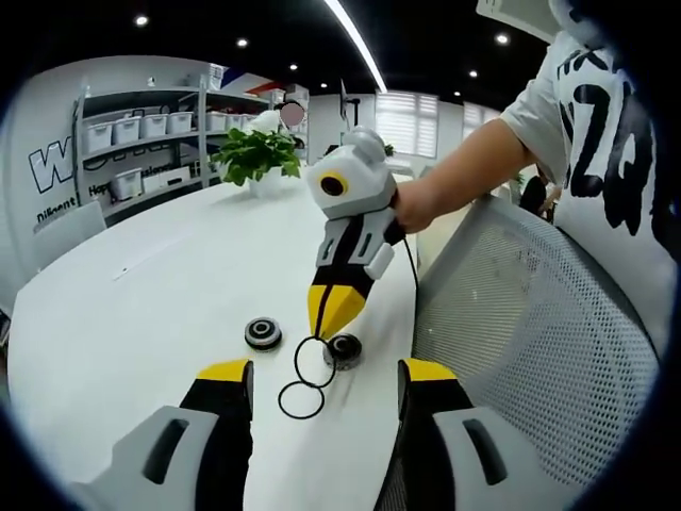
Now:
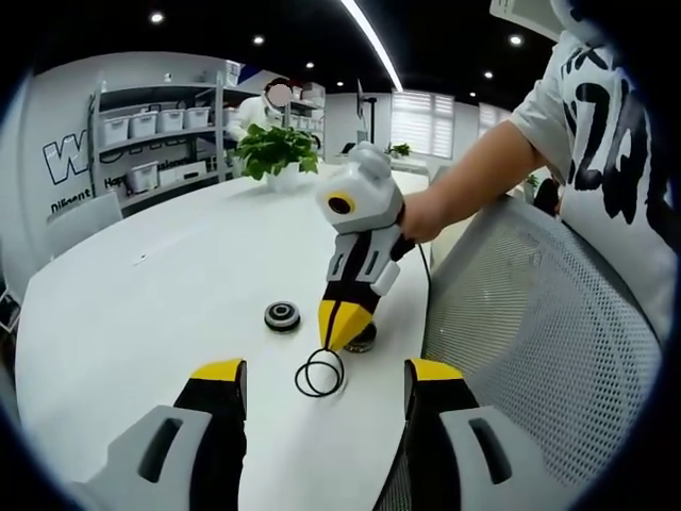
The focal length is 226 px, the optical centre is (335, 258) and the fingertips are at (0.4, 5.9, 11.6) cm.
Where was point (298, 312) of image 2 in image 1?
[279, 329]
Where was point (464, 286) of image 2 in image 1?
[453, 288]
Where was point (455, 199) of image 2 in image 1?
[446, 191]
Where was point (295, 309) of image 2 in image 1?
[275, 326]
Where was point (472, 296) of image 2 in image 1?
[462, 297]
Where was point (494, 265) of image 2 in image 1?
[483, 266]
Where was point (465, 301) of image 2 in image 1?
[454, 303]
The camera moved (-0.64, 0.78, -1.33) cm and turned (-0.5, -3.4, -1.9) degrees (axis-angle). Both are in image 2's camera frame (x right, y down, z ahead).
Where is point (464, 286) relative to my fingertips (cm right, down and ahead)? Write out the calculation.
Match in image 1: (453, 288)
Lens distortion: too large to triangulate
Estimated depth ≈ 28.4 cm
Right of the camera ≈ 18.6 cm
Down from the camera ≈ 4.0 cm
From the fingertips = (right, down, depth) - fingertips = (18.6, 4.0, 28.4) - (0.4, 5.9, 11.6) = (18.2, -1.9, 16.8) cm
Between the fingers? no
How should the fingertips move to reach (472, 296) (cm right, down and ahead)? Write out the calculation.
Match in image 1: (462, 297)
Lens distortion: too large to triangulate
Estimated depth ≈ 25.3 cm
Right of the camera ≈ 18.1 cm
Down from the camera ≈ 4.9 cm
From the fingertips = (right, down, depth) - fingertips = (18.1, 4.9, 25.3) - (0.4, 5.9, 11.6) = (17.7, -1.0, 13.7) cm
Between the fingers? no
